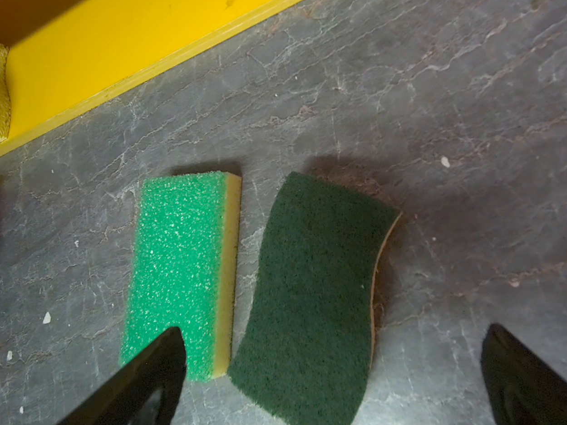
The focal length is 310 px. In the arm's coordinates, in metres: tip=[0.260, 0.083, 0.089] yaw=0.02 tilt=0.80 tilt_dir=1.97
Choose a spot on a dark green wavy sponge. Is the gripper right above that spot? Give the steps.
Dark green wavy sponge: pixel (299, 367)
Going straight down, the gripper lands at: (368, 315)
Error right in the image ≈ -0.034 m
Error up in the image ≈ -0.023 m
Image right, in the arm's axes = (cos(yaw), sin(yaw)) = (cos(0.02), sin(0.02)) = (1.000, 0.020)
Image up, in the arm's axes = (-sin(yaw), cos(yaw)) = (-0.020, 1.000)
Move = error right × image right + error up × image up = -0.034 × (1.000, 0.020) + (-0.023) × (-0.020, 1.000) = (-0.034, -0.024) m
New position = tip + move = (0.260, 0.083) + (-0.034, -0.024) = (0.226, 0.059) m
Length of the move = √((-0.034)² + (-0.024)²) = 0.042 m
Lined up (within 0.02 m)? 0.042 ≥ 0.02, so no
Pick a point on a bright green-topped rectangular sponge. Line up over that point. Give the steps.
Bright green-topped rectangular sponge: pixel (181, 291)
Going straight down, the gripper lands at: (368, 315)
Error right in the image ≈ -0.116 m
Error up in the image ≈ 0.007 m
Image right, in the arm's axes = (cos(yaw), sin(yaw)) = (cos(0.02), sin(0.02)) = (1.000, 0.020)
Image up, in the arm's axes = (-sin(yaw), cos(yaw)) = (-0.020, 1.000)
Move = error right × image right + error up × image up = -0.116 × (1.000, 0.020) + 0.007 × (-0.020, 1.000) = (-0.116, 0.005) m
New position = tip + move = (0.260, 0.083) + (-0.116, 0.005) = (0.144, 0.088) m
Length of the move = √((-0.116)² + 0.005²) = 0.116 m
Lined up already (within 0.02 m)? 0.116 ≥ 0.02, so no
